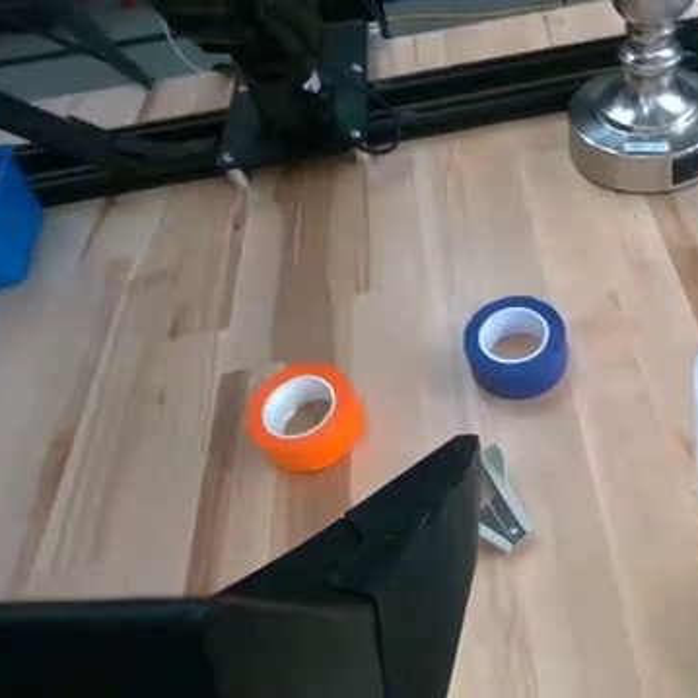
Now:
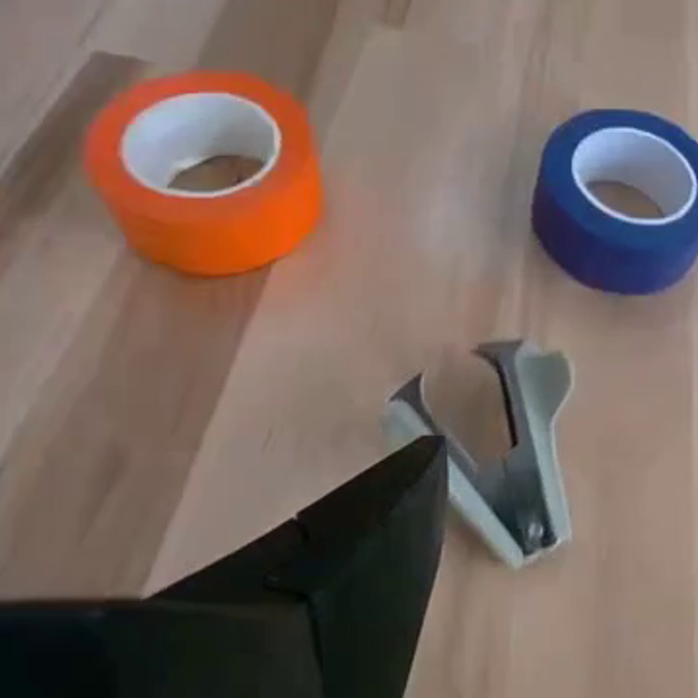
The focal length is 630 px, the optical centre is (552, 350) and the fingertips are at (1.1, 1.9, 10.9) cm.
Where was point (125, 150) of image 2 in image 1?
[265, 423]
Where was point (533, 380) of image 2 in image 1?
[490, 461]
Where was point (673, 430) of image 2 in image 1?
[577, 459]
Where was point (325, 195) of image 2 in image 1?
[362, 408]
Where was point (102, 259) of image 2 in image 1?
[268, 481]
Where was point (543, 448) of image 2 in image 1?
[505, 491]
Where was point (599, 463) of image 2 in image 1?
[541, 489]
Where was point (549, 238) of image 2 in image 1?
[486, 383]
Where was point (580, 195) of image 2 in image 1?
[489, 357]
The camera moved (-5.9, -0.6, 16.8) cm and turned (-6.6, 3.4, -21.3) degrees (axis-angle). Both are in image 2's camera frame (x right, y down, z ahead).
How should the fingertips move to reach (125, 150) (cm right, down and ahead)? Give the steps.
Match in image 1: (265, 423)
Lens distortion: small
With the camera's turn undone = (265, 423) rotated by (6.6, -3.4, 21.3) degrees = (225, 233)
Shift in x = 225 - 125 = 100 px
Pixels from centre = 225 - 552 = -327 px
Depth = (focal length * move right - pixels from centre * move ahead) / shift = (630 * (-5.9) - (-327) * 16.8) / 100 = (-3717 - (-5493.6)) / 100 = 1776.6 / 100 = 17.8 cm
Right of the camera: about -12.3 cm
Down from the camera: about -5.7 cm
Offset = (right, down, depth) - fingertips = (-12.3, -5.7, 17.8) - (1.1, 1.9, 10.9) = (-13.4, -7.6, 6.9) cm
Would closing now pinch that exact spot? no
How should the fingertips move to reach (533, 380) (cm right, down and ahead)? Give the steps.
Match in image 1: (490, 461)
Lens distortion: small
With the camera's turn undone = (490, 461) rotated by (6.6, -3.4, 21.3) degrees = (431, 353)
Shift in x = 431 - 533 = -102 px
Pixels from centre = 431 - 552 = -121 px
Depth = (focal length * move right - pixels from centre * move ahead) / shift = (630 * (-5.9) - (-121) * 16.8) / (-102) = (-3717 - (-2032.8)) / (-102) = -1684.2 / (-102) = 16.5 cm
Right of the camera = (x - centre x) * depth / focal length = (533 - 552) * 16.5 / 630 = -0.5 cm
Down from the camera = (y - centre y) * depth / focal length = (380 - 350) * 16.5 / 630 = 0.8 cm
Offset = (right, down, depth) - fingertips = (-0.5, 0.8, 16.5) - (1.1, 1.9, 10.9) = (-1.6, -1.1, 5.6) cm
Would closing now pinch that exact spot? no
